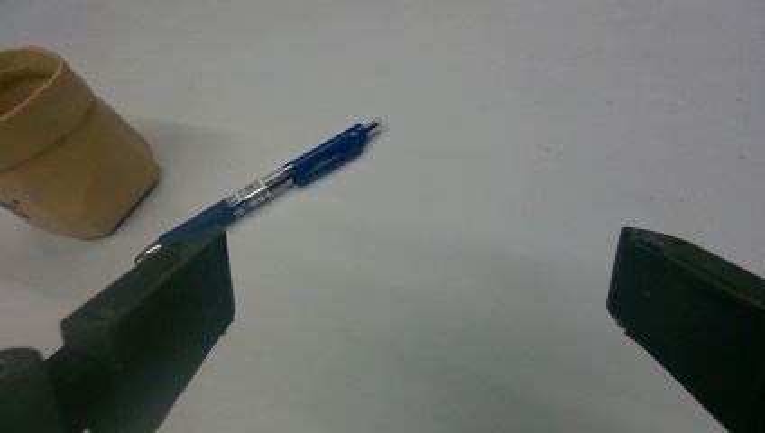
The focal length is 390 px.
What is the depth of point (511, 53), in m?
0.255
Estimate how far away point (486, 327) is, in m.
0.157
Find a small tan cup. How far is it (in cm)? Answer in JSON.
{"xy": [64, 152], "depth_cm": 18.1}
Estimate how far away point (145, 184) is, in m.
0.225
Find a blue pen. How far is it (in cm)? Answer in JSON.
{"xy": [273, 186], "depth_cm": 21.0}
